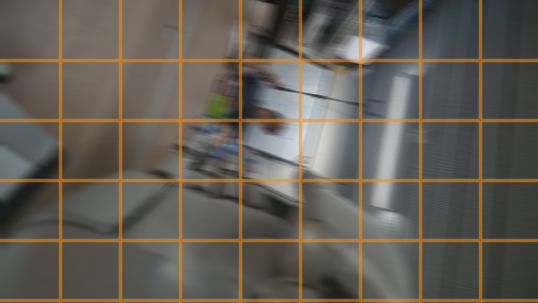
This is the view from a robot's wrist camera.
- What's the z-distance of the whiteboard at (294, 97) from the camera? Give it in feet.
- 7.1 ft.
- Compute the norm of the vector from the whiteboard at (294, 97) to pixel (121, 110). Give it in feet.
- 7.0 ft.
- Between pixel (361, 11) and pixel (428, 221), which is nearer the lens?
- Pixel (428, 221).
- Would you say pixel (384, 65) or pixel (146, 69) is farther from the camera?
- Pixel (384, 65).
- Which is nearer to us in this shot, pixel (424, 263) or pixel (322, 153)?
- Pixel (424, 263).
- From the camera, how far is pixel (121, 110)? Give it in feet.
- 0.6 ft.
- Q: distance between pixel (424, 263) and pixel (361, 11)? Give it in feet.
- 6.6 ft.
